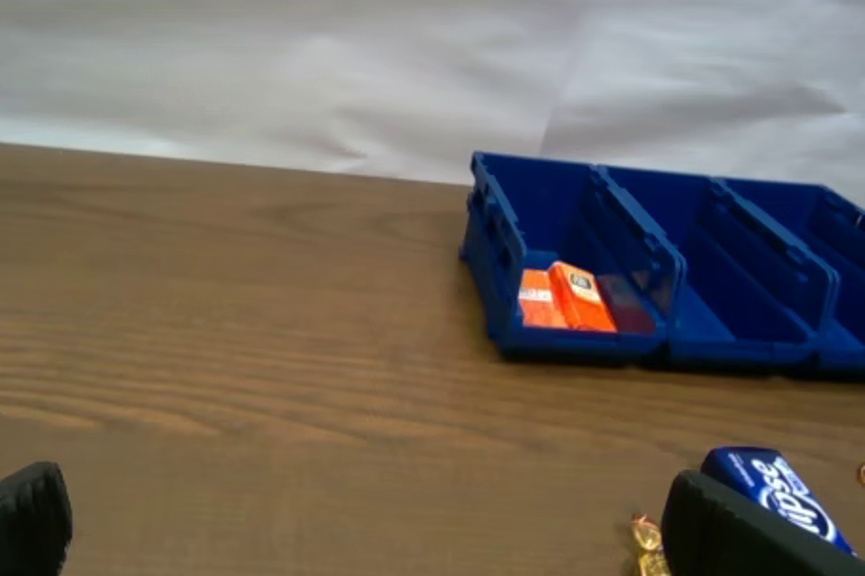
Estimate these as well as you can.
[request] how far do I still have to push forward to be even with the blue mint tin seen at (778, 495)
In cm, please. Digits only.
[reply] 15
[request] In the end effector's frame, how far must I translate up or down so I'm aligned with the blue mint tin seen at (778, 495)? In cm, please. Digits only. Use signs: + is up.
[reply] -15
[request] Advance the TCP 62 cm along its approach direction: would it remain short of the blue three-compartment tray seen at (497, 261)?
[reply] Nope
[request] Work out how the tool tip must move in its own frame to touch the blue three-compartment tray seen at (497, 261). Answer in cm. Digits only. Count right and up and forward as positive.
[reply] 7, -9, 30
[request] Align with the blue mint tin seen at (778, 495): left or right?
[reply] right
